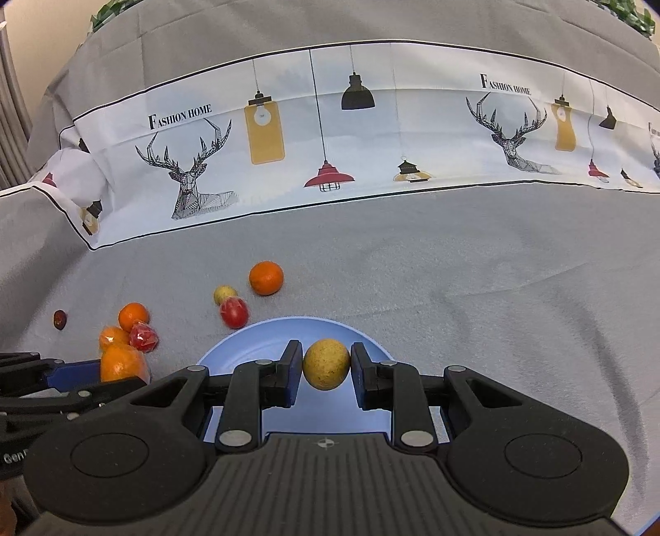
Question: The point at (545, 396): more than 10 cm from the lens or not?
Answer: Yes

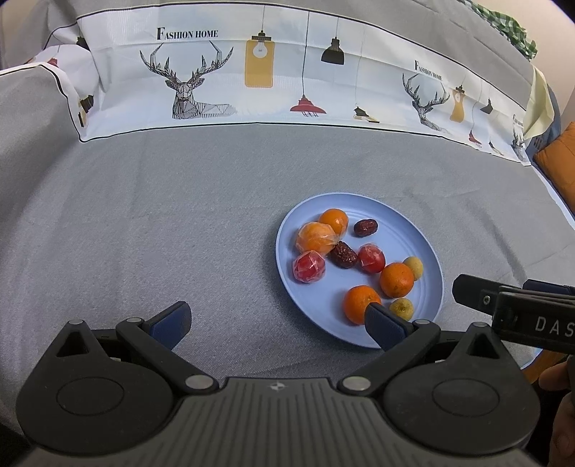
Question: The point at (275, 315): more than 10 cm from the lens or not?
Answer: Yes

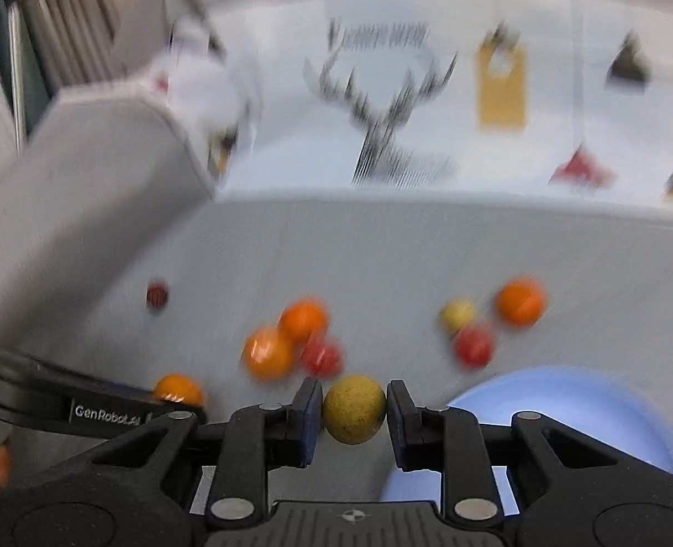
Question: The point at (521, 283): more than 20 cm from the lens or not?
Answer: Yes

